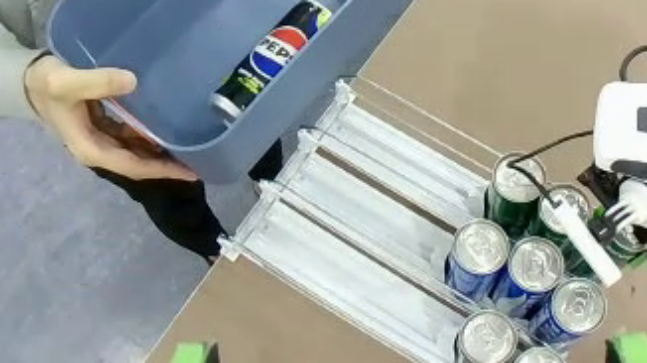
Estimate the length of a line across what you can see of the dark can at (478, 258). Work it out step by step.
Real size ≈ 4.6 cm
Opposite edges: (452, 246), (499, 269)
Size in pixels = √((499 − 452)² + (269 − 246)²) = 52 px
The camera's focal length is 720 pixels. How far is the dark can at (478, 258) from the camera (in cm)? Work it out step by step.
Distance from the camera = focal length × real size / size in pixels = 720 × 4.6 / 52 = 63.7 cm
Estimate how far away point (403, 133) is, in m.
0.831
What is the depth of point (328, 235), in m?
0.775
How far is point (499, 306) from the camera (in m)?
0.700
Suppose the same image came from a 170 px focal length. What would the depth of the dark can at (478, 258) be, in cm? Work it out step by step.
Distance from the camera = focal length × real size / size in pixels = 170 × 4.6 / 52 = 15.0 cm
